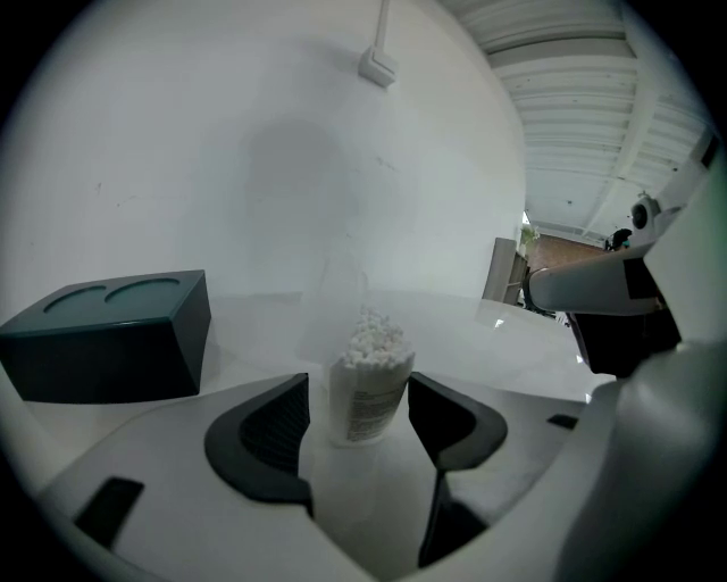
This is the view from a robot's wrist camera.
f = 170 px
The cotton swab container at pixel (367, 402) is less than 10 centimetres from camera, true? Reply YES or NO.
YES
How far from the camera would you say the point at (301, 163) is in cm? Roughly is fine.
26
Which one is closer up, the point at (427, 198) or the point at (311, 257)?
point at (311, 257)
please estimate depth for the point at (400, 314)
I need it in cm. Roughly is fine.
32
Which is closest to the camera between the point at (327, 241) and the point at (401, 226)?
point at (327, 241)
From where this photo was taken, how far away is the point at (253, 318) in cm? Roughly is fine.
22
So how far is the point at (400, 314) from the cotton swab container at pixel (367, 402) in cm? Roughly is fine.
26
